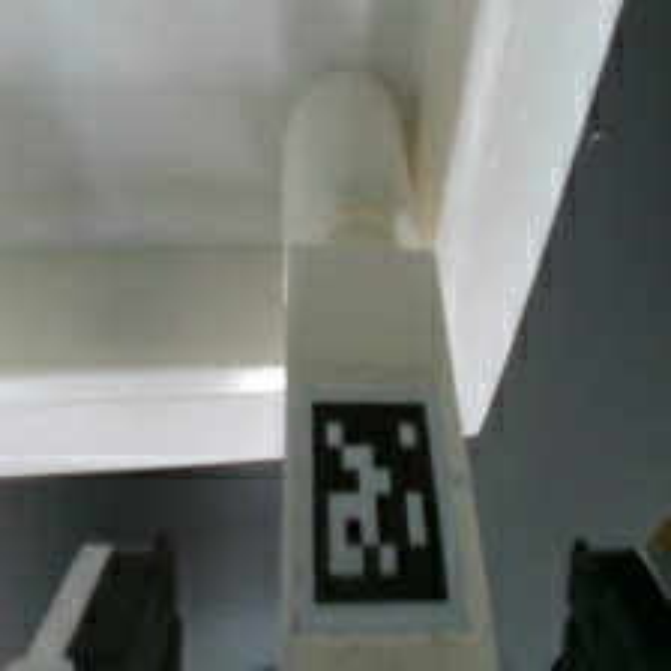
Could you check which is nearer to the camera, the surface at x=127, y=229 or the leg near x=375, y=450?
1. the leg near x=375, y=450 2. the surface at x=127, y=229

1

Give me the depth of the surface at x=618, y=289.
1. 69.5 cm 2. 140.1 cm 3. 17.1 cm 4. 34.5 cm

3

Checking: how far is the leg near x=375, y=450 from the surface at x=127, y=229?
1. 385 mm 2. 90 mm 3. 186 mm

2

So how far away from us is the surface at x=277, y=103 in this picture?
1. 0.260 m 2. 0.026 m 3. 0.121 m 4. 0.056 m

3

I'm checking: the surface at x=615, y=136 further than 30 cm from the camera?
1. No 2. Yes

1

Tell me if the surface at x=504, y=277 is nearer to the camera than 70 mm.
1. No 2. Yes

1

